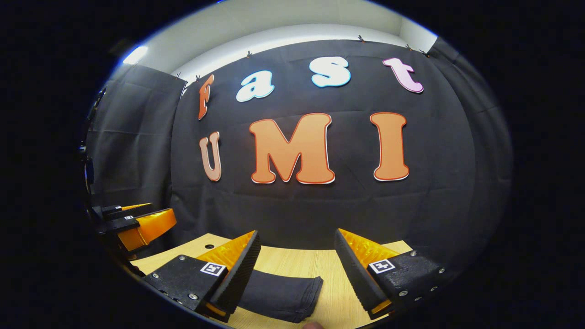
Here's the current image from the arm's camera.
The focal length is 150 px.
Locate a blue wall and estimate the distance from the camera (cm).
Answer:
I'd need a view that shows the blue wall, and this one doesn't.
Answer this for the image: point [342, 275] closer to the camera than point [301, 205]?
Answer:
Yes.
Measure how far point [298, 267] and point [252, 106] are from each other. Give it in cm. Tell me briefly.
Answer:
~86.1 cm
Can the camera see the booth wall right now?
Answer:
Yes.
